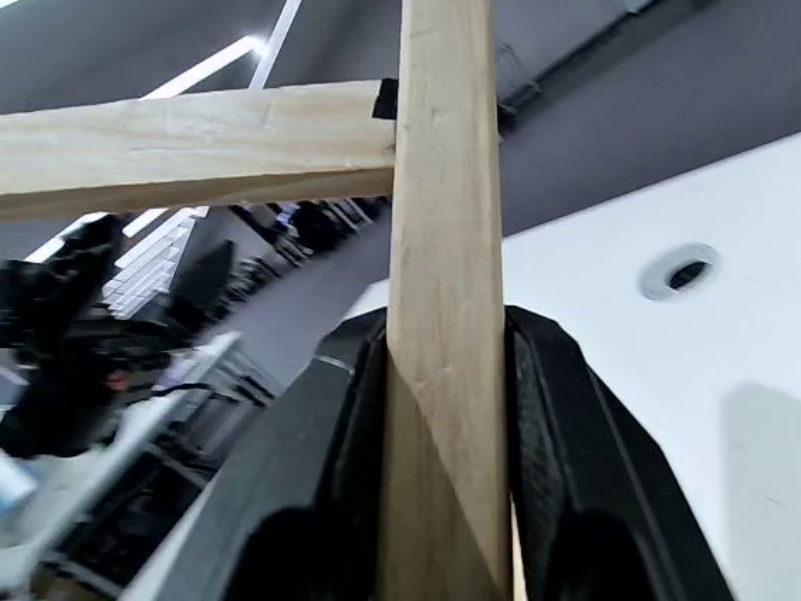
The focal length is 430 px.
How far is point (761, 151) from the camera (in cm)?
35.6
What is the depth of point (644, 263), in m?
0.353
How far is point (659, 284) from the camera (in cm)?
32.2
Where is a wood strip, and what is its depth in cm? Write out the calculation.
Position in the image: (289, 142)
Endpoints: (192, 95), (199, 202)
Size in pixels = sqrt((199 - 192)^2 + (202 - 95)^2) = 107 px
Real size: about 2.8 cm
Distance from the camera = focal length * real size / size in pixels = 430 * 2.8 / 107 = 11.3 cm
